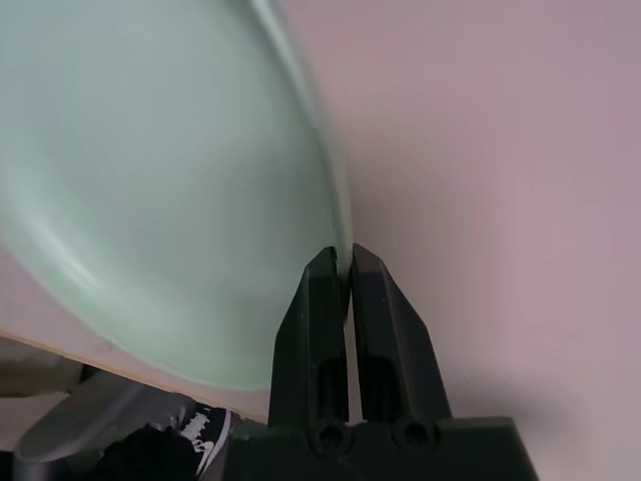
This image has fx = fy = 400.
Q: Is the surface at x=78, y=253 further away from the camera than the surface at x=270, y=106? Return a boolean.
A: true
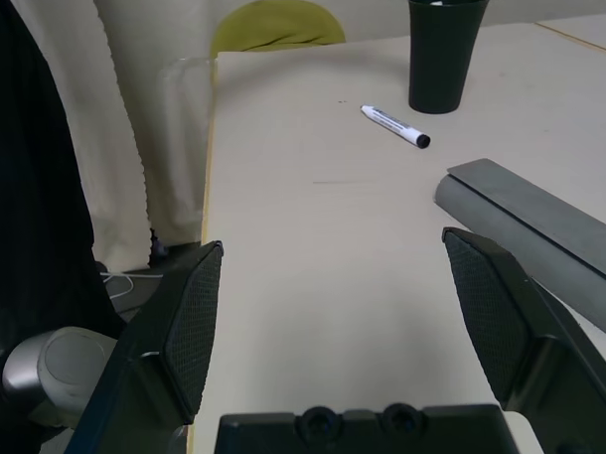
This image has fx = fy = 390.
Q: Is the surface at x=180, y=83 further away from the camera than the surface at x=91, y=30? Return a boolean.
A: true
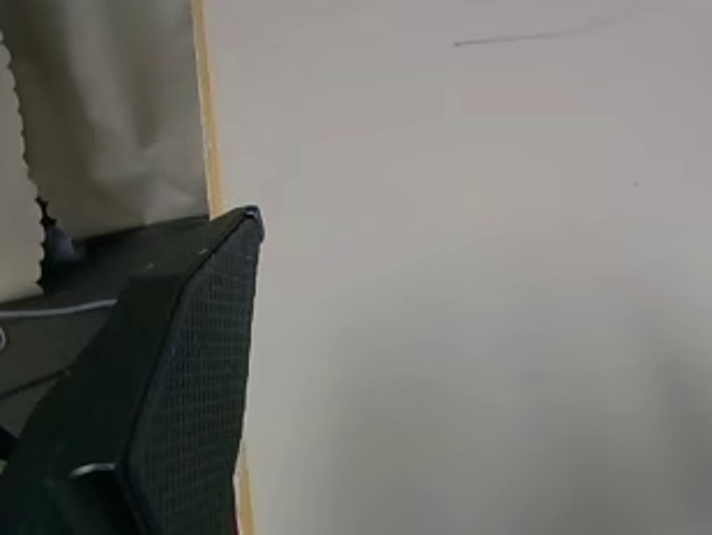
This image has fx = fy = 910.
Q: Is the surface at x=563, y=273 further away from the camera than the surface at x=1, y=21? Return a boolean.
A: false
